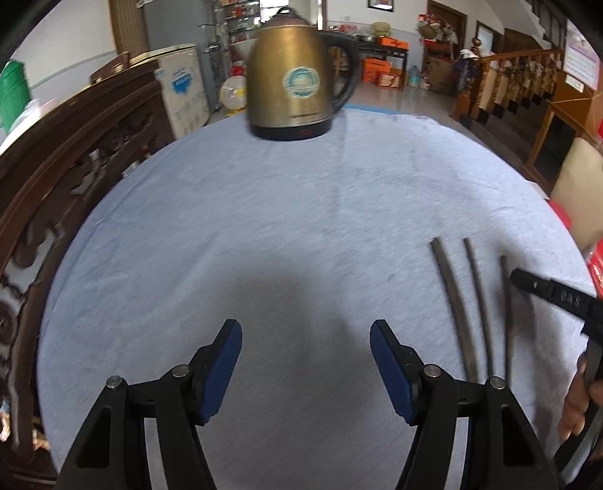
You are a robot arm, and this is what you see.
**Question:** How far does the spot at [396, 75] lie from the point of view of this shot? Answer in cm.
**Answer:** around 293 cm

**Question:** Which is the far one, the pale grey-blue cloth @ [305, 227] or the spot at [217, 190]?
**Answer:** the spot at [217, 190]

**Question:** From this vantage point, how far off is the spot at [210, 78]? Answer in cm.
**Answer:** around 192 cm

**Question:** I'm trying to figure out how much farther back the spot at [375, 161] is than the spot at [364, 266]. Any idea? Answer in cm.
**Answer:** around 11 cm

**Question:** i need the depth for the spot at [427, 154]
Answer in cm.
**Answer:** around 34 cm

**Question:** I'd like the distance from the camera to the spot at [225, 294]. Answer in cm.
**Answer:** around 19 cm

